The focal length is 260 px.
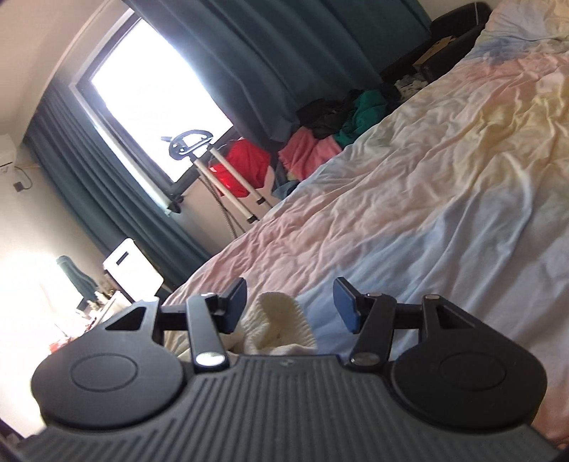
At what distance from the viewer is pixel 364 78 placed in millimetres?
1353

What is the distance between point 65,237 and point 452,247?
2.456m

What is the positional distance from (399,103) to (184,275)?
1733 mm

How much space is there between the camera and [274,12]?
1205mm

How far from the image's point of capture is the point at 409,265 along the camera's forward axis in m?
0.261

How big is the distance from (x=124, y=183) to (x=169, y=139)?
0.864 metres

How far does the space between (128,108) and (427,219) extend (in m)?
2.117

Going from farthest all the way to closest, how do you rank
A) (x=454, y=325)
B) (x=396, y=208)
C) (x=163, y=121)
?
(x=163, y=121)
(x=396, y=208)
(x=454, y=325)

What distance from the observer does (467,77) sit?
470 mm

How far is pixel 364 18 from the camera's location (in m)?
1.186

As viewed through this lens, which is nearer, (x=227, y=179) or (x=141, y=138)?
(x=227, y=179)

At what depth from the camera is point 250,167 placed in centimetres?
129.8

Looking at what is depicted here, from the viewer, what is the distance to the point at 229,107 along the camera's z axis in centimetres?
144.8

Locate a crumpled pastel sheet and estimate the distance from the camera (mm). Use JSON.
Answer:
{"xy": [408, 185], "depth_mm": 366}

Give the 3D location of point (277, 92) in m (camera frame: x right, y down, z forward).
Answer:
(-0.065, -0.762, 1.410)

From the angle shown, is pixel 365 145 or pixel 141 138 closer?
pixel 365 145

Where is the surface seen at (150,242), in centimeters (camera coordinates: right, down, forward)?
(-101.6, 14.1, 175.3)

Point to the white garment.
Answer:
[277, 323]

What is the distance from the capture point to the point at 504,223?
195 millimetres
